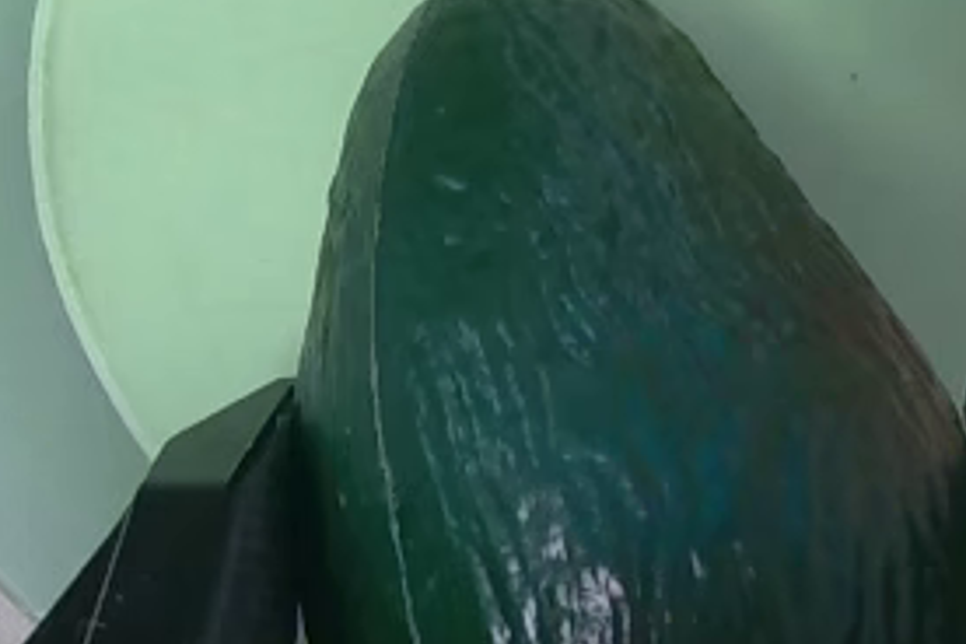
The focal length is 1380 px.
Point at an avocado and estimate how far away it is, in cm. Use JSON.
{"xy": [628, 519], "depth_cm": 9.7}
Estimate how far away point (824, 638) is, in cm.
9.8
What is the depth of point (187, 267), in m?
0.137
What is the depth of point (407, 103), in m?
0.115
